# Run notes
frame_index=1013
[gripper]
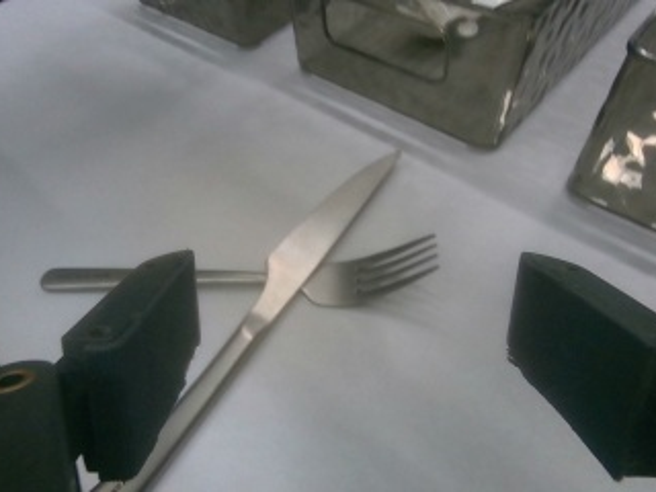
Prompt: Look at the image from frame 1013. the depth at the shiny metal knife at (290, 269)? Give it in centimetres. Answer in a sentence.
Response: The distance between the lens and the shiny metal knife at (290, 269) is 20.9 cm.

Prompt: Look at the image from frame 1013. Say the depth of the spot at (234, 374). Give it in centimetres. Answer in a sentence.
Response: The distance from the camera to the spot at (234, 374) is 18.3 cm.

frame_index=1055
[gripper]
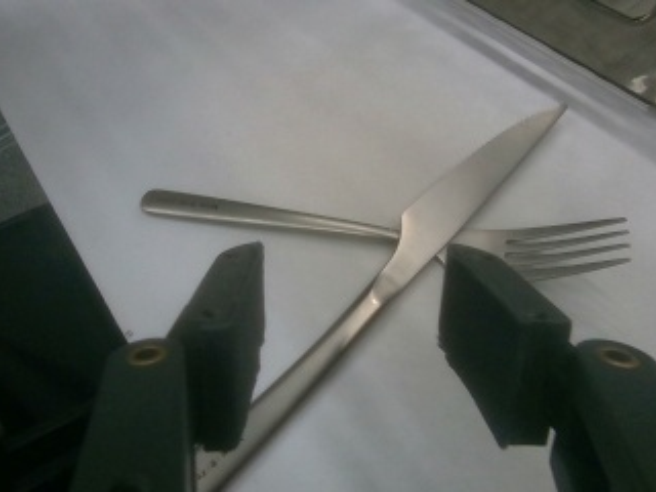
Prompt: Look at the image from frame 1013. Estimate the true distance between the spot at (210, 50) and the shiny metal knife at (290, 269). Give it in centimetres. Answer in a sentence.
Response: Measured point to point, the spot at (210, 50) and the shiny metal knife at (290, 269) are 21.6 cm apart.

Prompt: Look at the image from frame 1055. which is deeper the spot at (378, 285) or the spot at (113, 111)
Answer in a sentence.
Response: Of the spot at (378, 285) and the spot at (113, 111), the one with the larger depth is the spot at (113, 111).

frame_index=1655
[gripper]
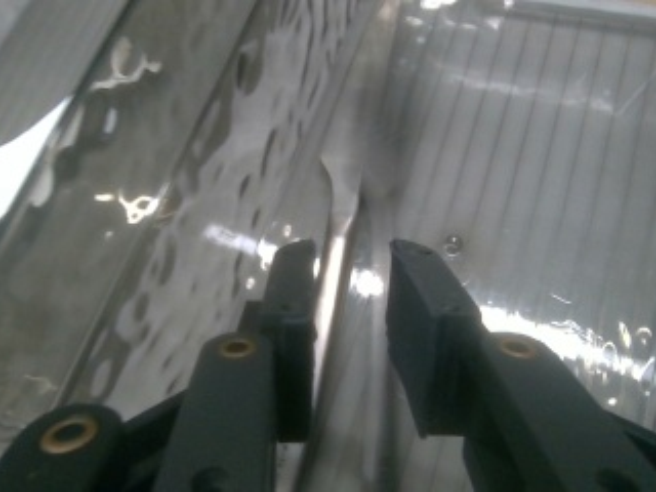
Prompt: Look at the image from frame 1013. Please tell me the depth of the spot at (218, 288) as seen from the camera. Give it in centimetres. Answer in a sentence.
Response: The scene depth at the spot at (218, 288) is 20.9 cm.

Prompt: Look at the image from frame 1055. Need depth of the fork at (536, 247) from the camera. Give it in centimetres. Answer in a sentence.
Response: The photo places the fork at (536, 247) at a depth of 17.7 cm.

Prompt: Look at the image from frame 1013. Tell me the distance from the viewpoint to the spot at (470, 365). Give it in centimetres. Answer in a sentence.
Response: The photo places the spot at (470, 365) at a depth of 17.9 cm.

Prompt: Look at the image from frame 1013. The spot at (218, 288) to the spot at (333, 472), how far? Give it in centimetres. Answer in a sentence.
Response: A straight line from the spot at (218, 288) to the spot at (333, 472) would be 9.5 cm long.

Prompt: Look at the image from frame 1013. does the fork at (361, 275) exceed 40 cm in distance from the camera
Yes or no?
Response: no

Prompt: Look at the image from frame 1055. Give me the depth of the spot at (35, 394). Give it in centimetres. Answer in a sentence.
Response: As far as I can tell, the spot at (35, 394) is 22.0 cm from the camera.

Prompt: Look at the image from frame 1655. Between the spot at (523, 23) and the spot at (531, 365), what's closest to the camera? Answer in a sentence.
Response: Measured from the camera, the closer of the spot at (523, 23) and the spot at (531, 365) is the spot at (531, 365).

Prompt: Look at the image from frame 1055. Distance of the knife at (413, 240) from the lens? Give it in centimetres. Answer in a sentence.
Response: The distance between the lens and the knife at (413, 240) is 18.0 cm.

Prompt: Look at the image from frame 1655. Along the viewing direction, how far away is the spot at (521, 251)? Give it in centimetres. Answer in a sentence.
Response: From where the picture was taken, the spot at (521, 251) is about 17.3 cm away.

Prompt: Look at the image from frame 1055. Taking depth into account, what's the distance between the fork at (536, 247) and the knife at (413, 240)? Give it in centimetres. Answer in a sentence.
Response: Going straight from the fork at (536, 247) to the knife at (413, 240) covers 4.7 cm.

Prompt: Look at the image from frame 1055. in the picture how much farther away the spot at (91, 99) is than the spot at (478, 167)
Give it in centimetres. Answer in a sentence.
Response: The extra depth of the spot at (91, 99) over the spot at (478, 167) is 4.4 cm.

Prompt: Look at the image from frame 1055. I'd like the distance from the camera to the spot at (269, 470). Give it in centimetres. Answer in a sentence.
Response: As far as I can tell, the spot at (269, 470) is 14.5 cm from the camera.

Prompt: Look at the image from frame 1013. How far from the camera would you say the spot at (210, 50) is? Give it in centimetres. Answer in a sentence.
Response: Seen from the camera, the spot at (210, 50) lies at a depth of 33.5 cm.

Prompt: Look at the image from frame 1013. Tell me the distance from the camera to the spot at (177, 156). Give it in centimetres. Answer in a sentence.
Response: The scene depth at the spot at (177, 156) is 26.8 cm.

